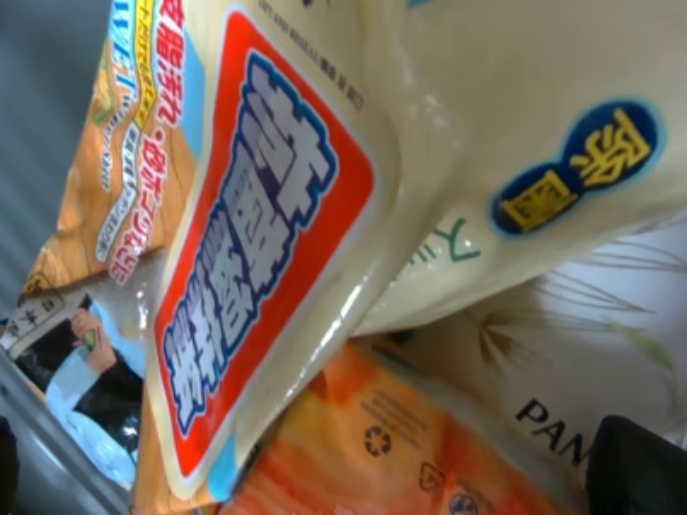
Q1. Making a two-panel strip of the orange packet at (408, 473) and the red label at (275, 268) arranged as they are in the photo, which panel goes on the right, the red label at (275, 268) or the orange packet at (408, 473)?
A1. The orange packet

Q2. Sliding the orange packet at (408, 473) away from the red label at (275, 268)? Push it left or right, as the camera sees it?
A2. Right

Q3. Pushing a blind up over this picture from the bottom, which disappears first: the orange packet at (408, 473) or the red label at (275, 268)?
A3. The orange packet

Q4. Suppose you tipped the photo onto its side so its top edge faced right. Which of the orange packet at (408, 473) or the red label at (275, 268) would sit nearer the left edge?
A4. The orange packet

